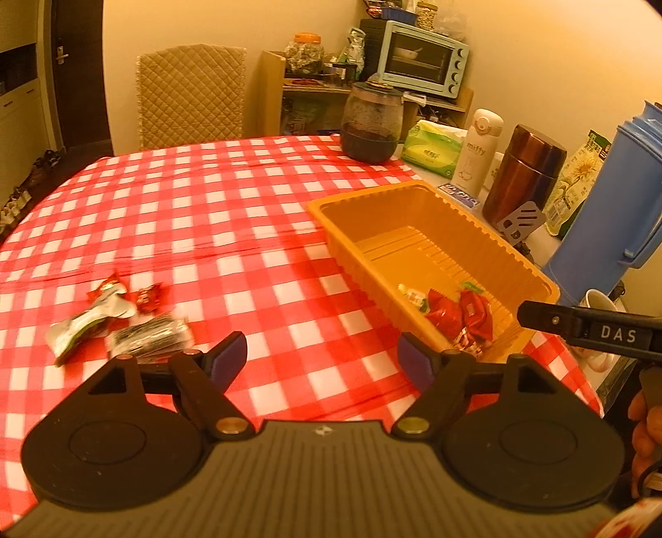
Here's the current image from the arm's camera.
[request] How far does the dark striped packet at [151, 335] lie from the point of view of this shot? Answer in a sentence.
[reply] From where the picture was taken, the dark striped packet at [151, 335] is about 0.24 m away.
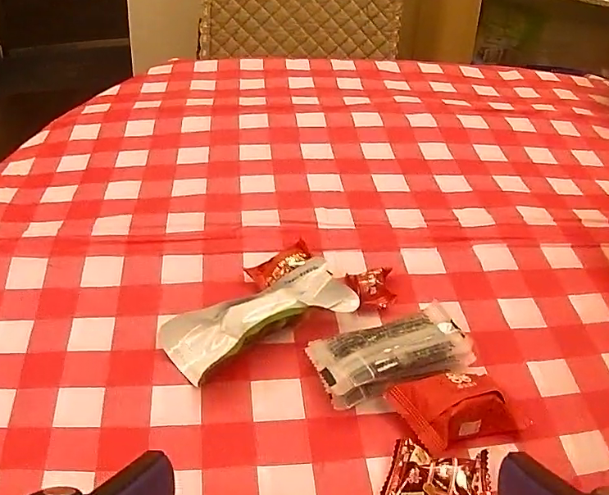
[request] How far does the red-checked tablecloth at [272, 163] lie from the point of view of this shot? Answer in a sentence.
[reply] From where the picture was taken, the red-checked tablecloth at [272, 163] is about 0.52 m away.
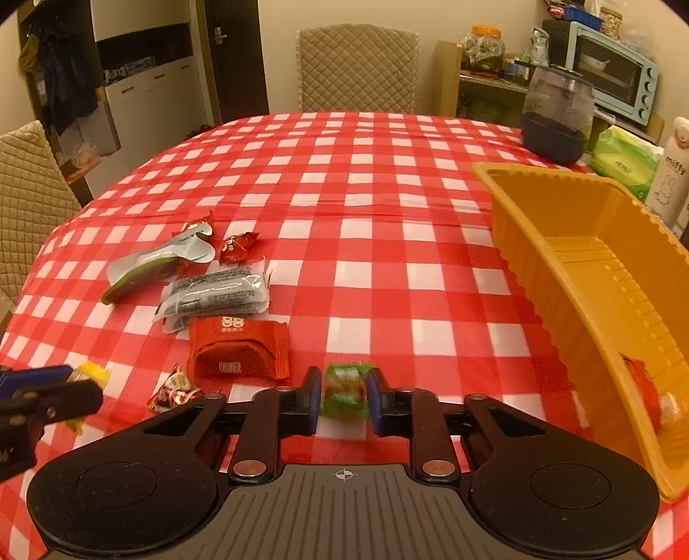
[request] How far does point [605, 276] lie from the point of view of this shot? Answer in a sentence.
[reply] From where the picture was taken, point [605, 276] is about 0.24 m away.
